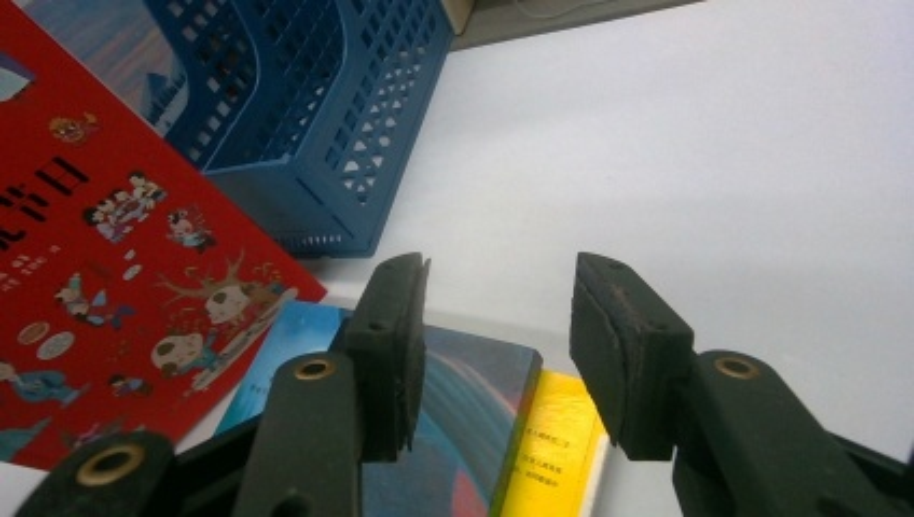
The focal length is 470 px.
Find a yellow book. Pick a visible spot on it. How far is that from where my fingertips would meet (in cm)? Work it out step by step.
Where the fingertips would meet: pixel (493, 295), depth ≈ 11.2 cm
Yellow book: pixel (563, 449), depth ≈ 19.9 cm
Forward = object depth - fingertip depth = 19.9 - 11.2 = 8.7 cm
Right of the fingertips ≈ 3.7 cm
Down from the fingertips ≈ 7.2 cm
Distance = sqrt(forward^2 + right^2 + down^2) = sqrt(8.7^2 + 3.7^2 + 7.2^2) = 11.9 cm
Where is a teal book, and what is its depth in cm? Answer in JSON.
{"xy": [445, 479], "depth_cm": 19.3}
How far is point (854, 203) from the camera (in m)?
0.22
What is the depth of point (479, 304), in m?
0.27
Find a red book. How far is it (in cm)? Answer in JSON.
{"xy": [147, 281], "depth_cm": 24.1}
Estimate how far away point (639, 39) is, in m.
0.34
